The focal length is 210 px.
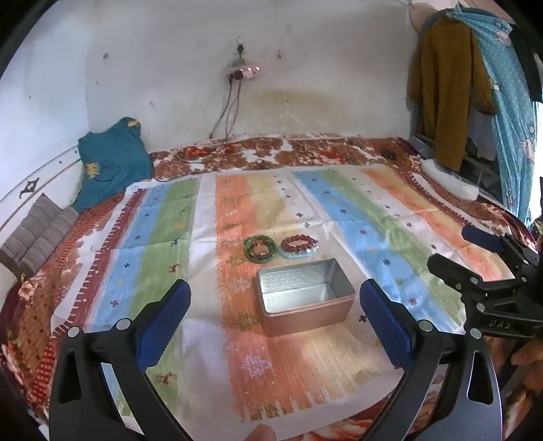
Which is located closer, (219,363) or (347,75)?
(219,363)

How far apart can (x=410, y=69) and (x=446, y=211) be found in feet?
3.523

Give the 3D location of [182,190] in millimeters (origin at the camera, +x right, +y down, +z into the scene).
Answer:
(-338, -122, 702)

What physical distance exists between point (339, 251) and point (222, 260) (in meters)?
0.261

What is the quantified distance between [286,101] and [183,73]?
0.586 meters

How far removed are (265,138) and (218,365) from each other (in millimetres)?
1053

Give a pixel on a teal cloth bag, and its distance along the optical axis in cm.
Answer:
[112,159], 74.3 cm

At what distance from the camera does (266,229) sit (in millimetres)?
528

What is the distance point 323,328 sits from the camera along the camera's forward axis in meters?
0.304

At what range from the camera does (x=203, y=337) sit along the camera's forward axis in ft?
0.907

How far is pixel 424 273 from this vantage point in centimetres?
38.9

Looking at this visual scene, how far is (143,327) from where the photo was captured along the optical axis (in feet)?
0.210

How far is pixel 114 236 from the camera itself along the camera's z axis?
0.483m

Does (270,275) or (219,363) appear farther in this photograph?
(270,275)

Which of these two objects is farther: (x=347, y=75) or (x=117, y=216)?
(x=347, y=75)

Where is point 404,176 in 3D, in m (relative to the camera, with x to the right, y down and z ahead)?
(0.640, -0.235, 0.870)

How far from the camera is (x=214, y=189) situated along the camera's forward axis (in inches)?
27.74

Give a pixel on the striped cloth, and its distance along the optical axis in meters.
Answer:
(390, 237), 0.501 meters

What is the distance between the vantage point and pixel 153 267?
0.401 metres
